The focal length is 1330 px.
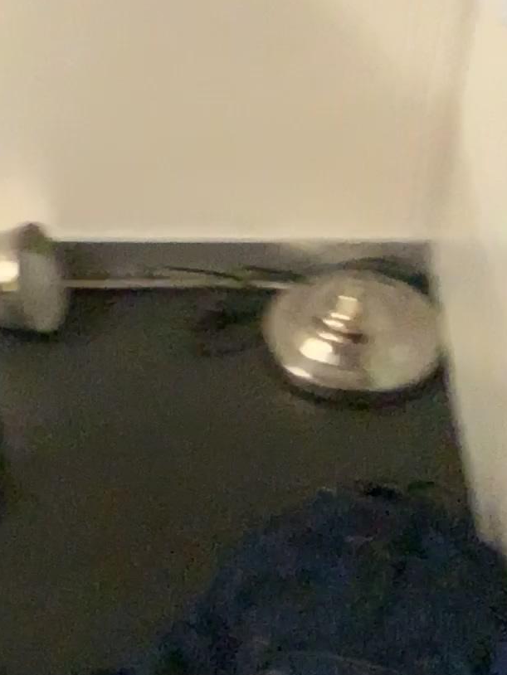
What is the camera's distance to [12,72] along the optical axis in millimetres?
1756

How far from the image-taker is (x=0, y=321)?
6.22 ft

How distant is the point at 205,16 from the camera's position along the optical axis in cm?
170

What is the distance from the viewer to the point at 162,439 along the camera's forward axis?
1761mm

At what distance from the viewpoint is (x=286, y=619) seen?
4.56 ft

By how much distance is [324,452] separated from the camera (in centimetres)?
176

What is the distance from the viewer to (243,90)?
5.85ft

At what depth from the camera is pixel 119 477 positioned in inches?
67.2

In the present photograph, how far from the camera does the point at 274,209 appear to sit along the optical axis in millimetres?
1917
